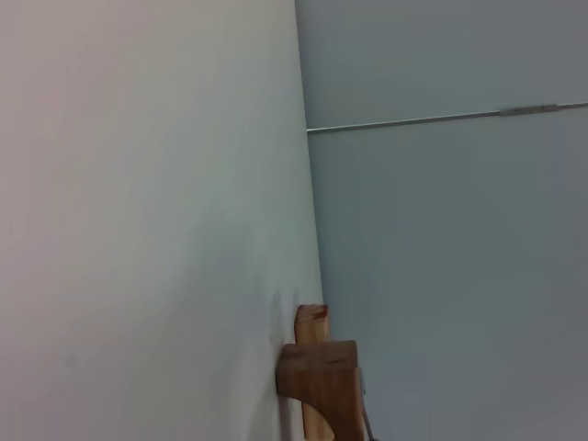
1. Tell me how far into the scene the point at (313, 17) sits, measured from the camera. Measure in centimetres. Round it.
48
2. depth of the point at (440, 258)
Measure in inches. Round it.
20
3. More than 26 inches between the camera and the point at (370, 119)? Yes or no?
no
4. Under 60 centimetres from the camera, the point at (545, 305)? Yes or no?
yes
